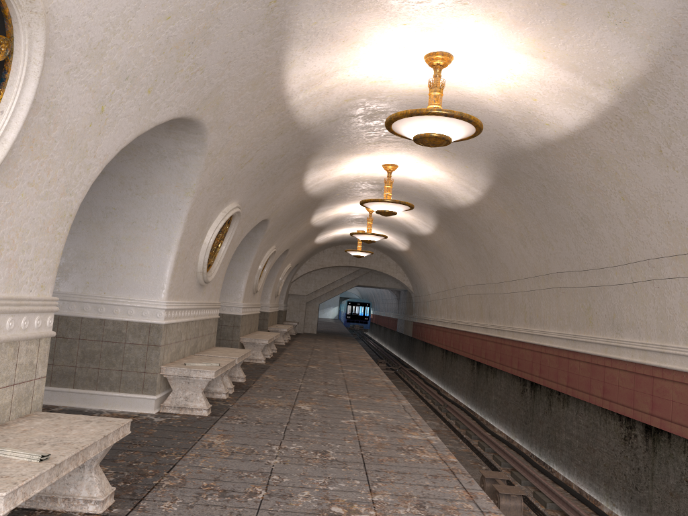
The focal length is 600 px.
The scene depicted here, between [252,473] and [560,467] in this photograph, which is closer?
[252,473]

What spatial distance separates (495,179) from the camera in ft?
31.3

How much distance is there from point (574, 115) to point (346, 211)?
1004 centimetres

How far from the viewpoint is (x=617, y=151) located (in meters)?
6.34

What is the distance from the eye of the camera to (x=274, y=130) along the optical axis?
23.2 feet

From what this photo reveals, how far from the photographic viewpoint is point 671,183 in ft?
19.3

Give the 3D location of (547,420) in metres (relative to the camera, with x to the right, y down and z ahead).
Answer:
(3.46, 2.75, 10.11)

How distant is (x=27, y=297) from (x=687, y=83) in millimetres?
5130

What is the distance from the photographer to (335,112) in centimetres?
757

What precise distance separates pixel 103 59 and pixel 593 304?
7.23m

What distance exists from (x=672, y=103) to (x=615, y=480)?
4.97 m

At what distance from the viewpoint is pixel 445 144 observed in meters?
6.21

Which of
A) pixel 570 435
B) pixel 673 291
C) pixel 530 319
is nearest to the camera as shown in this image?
pixel 673 291

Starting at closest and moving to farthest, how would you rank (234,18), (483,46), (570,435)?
(234,18), (483,46), (570,435)

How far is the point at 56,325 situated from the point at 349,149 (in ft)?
16.9

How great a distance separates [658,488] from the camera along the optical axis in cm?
671

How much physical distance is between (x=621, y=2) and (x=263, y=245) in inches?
362

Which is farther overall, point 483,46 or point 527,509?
point 527,509

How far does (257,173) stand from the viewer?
811 cm

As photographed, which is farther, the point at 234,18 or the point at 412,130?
the point at 412,130

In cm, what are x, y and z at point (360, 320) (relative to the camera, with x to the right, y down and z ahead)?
(135, 514, 4871)

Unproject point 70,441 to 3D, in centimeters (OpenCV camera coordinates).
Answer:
(-143, 96, 313)

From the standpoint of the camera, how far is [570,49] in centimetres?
540
